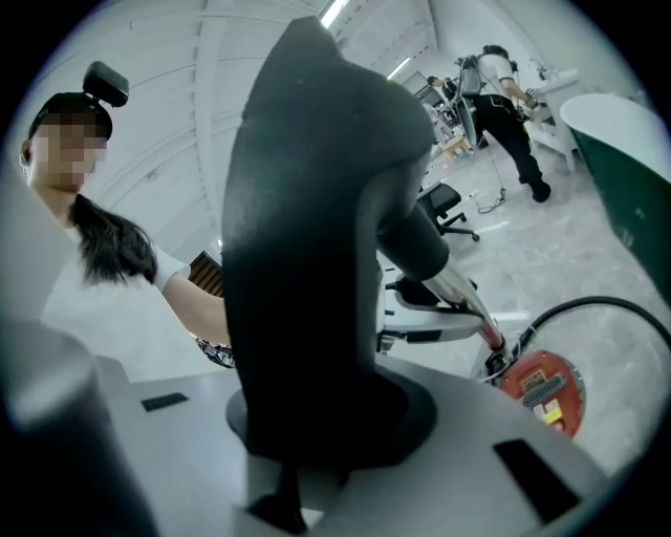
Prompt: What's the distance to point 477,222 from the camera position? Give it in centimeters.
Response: 116.8 centimeters

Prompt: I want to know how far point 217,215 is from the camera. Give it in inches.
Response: 116.5 inches

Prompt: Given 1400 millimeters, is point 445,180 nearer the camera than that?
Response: no

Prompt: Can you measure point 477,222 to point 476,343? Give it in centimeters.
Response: 113.7 centimeters

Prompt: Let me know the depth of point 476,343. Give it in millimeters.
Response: 669 millimeters

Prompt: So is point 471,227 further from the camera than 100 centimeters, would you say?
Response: yes

